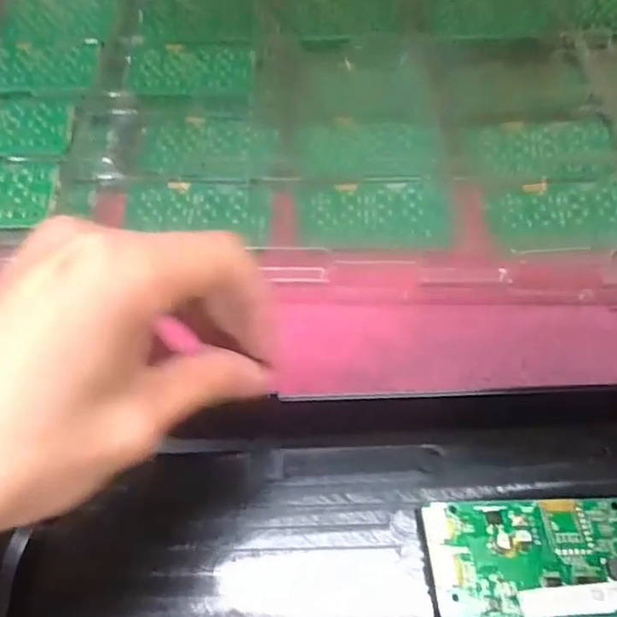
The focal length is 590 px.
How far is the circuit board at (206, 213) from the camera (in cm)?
37.5
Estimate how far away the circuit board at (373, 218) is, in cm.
36.8
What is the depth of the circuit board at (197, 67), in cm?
44.6
